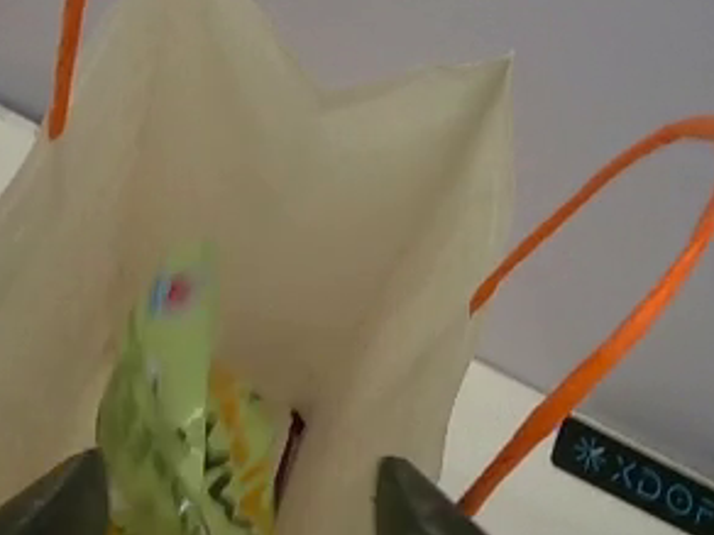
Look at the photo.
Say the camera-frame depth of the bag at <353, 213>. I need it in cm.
It's roughly 30.9cm from the lens.

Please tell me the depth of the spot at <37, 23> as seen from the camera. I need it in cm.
Depth: 46.8cm.

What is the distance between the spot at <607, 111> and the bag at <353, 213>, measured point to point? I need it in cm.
It's about 13.2cm.

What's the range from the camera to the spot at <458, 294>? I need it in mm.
249mm.

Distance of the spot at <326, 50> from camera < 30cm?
Nope.

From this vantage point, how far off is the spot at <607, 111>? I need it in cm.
Depth: 38.6cm.

